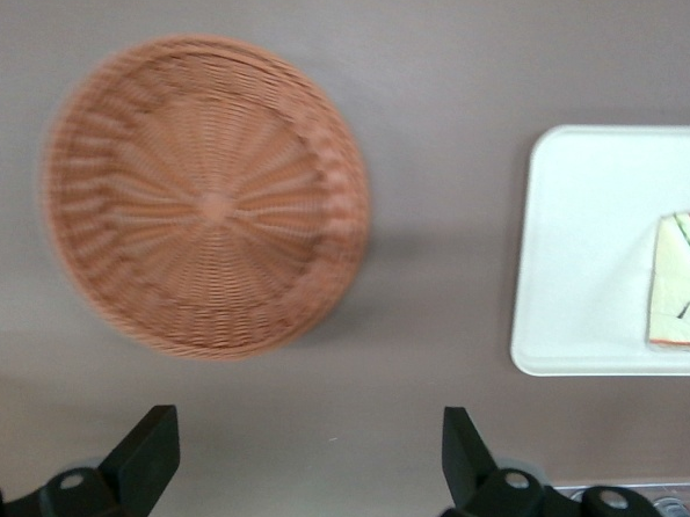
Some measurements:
the shallow basket at column 209, row 199 or the spot at column 215, row 410 in front	The shallow basket at column 209, row 199
distance camera to the tray at column 587, row 252	0.47 m
the sandwich at column 682, row 289 depth from viewpoint	0.44 m
